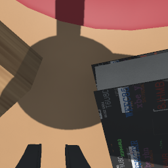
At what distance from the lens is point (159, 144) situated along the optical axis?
5.15 inches

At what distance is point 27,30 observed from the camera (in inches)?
4.89

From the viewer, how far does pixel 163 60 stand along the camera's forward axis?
0.412ft

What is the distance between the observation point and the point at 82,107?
0.16 m

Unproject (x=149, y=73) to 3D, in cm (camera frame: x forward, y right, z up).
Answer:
(11.7, 3.4, 0.6)

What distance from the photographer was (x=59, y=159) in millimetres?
188

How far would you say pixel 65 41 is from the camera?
0.13 meters

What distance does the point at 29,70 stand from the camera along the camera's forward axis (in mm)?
112

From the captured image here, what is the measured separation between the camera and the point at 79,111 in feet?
0.52

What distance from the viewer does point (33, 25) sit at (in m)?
0.12
